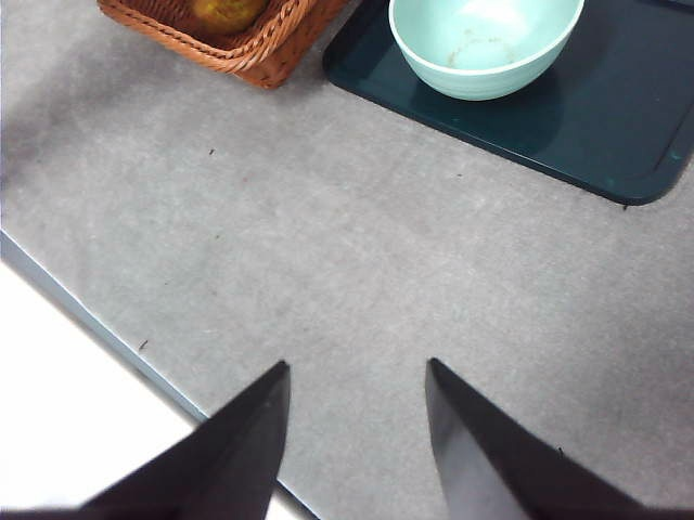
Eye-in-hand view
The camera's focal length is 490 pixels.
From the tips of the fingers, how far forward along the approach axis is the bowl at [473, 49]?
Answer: 293 millimeters
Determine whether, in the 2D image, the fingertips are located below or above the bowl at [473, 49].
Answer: below
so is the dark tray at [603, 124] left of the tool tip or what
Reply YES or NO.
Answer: NO
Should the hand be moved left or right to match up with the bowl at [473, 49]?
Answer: right
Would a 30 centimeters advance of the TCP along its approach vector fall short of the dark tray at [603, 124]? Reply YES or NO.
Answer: NO
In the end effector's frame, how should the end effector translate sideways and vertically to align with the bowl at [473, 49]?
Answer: right: 87 millimeters; up: 85 millimeters
